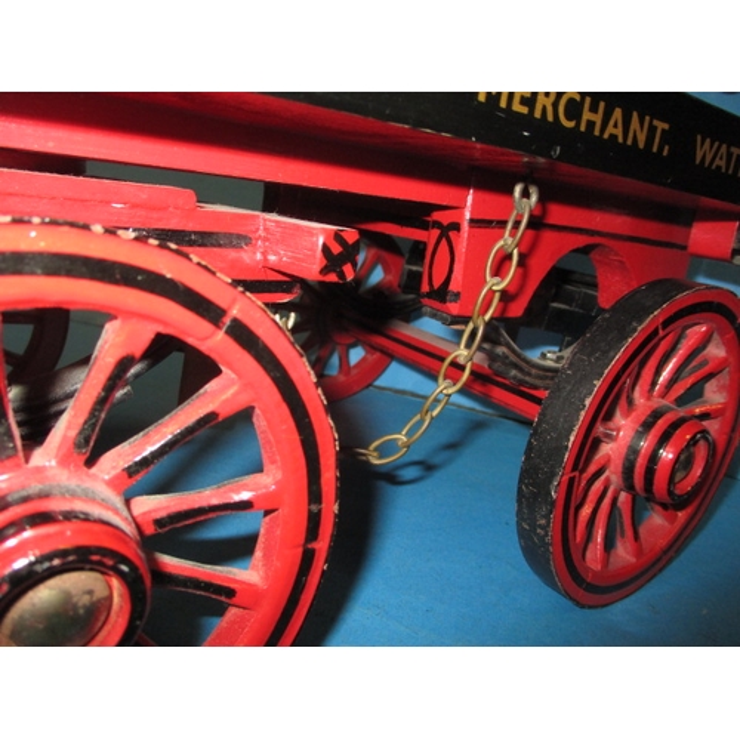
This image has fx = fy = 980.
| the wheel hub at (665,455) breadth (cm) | 3 |
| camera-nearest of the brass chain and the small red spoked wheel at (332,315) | brass chain |
